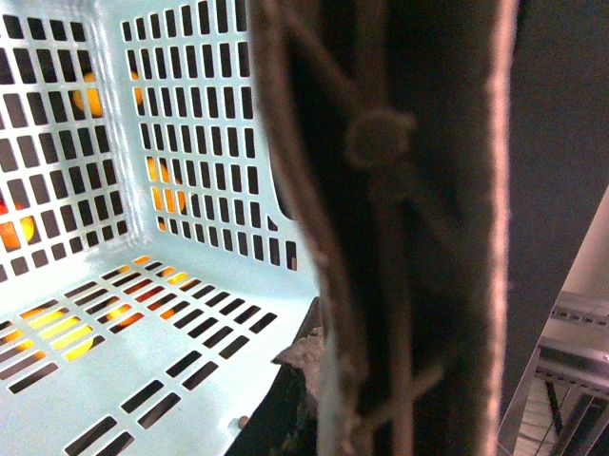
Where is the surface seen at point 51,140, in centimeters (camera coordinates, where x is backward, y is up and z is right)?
(-27.2, 6.7, -18.3)

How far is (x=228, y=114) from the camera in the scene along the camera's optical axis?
0.267 meters

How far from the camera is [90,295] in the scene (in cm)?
29.0

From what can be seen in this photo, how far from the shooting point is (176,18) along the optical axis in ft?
0.848

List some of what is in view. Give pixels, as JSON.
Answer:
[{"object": "brown handle", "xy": [382, 237]}]

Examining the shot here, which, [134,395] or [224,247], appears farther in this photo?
[224,247]

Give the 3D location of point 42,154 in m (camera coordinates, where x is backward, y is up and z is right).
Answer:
(-0.270, 0.056, -0.188)

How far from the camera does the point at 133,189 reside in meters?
0.328

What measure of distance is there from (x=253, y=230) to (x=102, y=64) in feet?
0.562

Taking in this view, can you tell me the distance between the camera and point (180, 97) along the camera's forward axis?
0.279 meters

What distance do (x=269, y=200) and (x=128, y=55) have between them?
154mm

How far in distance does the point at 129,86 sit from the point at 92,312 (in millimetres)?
174

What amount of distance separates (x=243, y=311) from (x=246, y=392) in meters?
0.070

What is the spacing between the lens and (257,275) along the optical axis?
303mm

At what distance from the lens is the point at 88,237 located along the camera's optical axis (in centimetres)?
31.2

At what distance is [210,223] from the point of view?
31.1 centimetres
